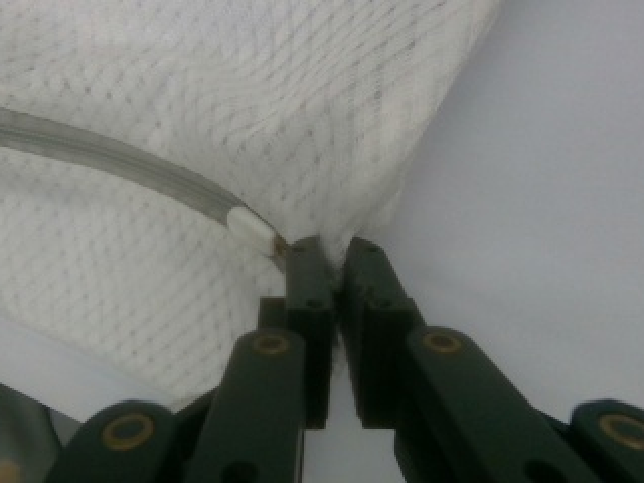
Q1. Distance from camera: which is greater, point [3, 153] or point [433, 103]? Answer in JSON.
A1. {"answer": "point [3, 153]"}

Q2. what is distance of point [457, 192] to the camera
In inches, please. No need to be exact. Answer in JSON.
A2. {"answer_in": 6}

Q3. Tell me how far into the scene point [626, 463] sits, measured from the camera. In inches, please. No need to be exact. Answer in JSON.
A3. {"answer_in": 2}

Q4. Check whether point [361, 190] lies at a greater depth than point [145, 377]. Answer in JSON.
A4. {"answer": false}

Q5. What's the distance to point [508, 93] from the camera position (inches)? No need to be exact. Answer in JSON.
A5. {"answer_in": 5}

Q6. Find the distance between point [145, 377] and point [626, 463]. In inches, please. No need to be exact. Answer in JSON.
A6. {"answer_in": 5}

